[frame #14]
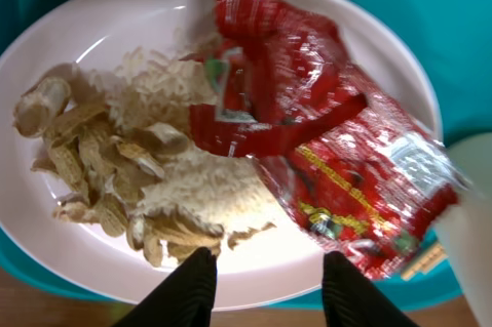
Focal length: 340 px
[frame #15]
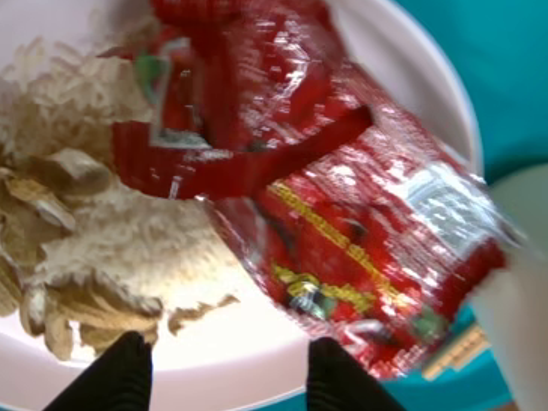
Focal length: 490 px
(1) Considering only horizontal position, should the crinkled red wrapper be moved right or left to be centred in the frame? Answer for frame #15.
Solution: left
